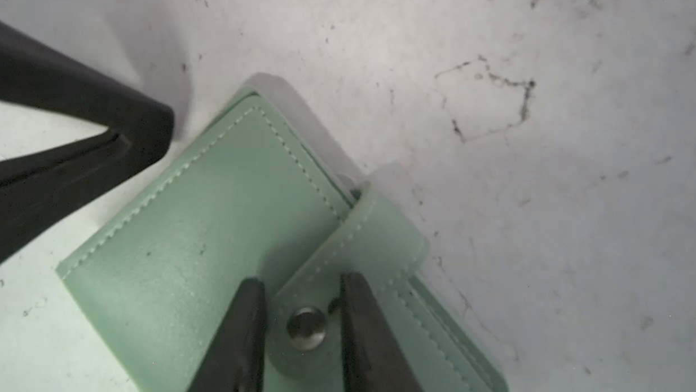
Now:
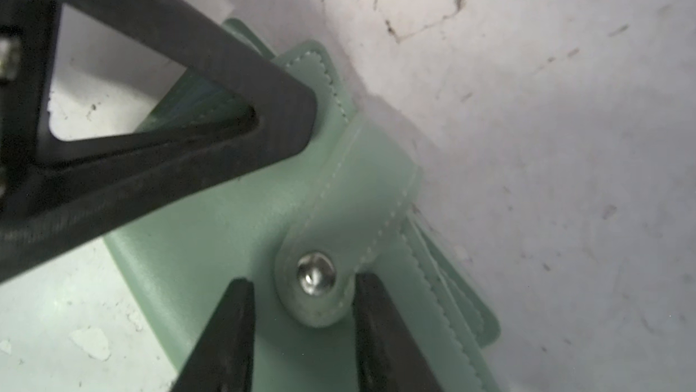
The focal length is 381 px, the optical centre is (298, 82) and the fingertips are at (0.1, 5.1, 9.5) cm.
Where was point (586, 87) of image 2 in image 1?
[632, 206]
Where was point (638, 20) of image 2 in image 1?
[680, 153]
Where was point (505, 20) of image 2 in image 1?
[564, 136]
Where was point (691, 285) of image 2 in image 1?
out of view
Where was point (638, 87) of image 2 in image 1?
[677, 213]
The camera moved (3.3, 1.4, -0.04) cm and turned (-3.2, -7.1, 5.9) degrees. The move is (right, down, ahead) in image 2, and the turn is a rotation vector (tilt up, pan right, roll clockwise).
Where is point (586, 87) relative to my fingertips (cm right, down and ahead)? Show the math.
Match in image 1: (632, 206)
Lens distortion: small
Corrected for the turn = (632, 206) rotated by (3.2, 7.1, -5.9) degrees = (732, 156)
Parallax in x = 732 - 586 = 146 px
Pixels from centre = 732 - 298 = 434 px
Depth = (focal length * move right - pixels from centre * move ahead) / parallax = (381 * 3.3 - 434 * (-0.04)) / 146 = (1257.3 - (-17.36)) / 146 = 1274.66 / 146 = 8.7 cm
Right of the camera = (x - centre x) * depth / focal length = (586 - 298) * 8.7 / 381 = 6.6 cm
Down from the camera = (y - centre y) * depth / focal length = (87 - 82) * 8.7 / 381 = 0.1 cm
From the fingertips = (right, down, depth) - fingertips = (6.6, 0.1, 8.7) - (0.1, 5.1, 9.5) = (6.5, -5.0, -0.8) cm
Between the fingers? no
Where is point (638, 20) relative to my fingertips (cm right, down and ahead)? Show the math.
Match in image 1: (680, 153)
Lens distortion: small
Corrected for the turn = (680, 153) rotated by (3.2, 7.1, -5.9) degrees = (791, 92)
Parallax in x = 791 - 638 = 153 px
Pixels from centre = 791 - 298 = 493 px
Depth = (focal length * move right - pixels from centre * move ahead) / parallax = (381 * 3.3 - 493 * (-0.04)) / 153 = (1257.3 - (-19.72)) / 153 = 1277.02 / 153 = 8.3 cm
Right of the camera = (x - centre x) * depth / focal length = (638 - 298) * 8.3 / 381 = 7.4 cm
Down from the camera = (y - centre y) * depth / focal length = (20 - 82) * 8.3 / 381 = -1.4 cm
From the fingertips = (right, down, depth) - fingertips = (7.4, -1.4, 8.3) - (0.1, 5.1, 9.5) = (7.3, -6.5, -1.2) cm
Between the fingers? no
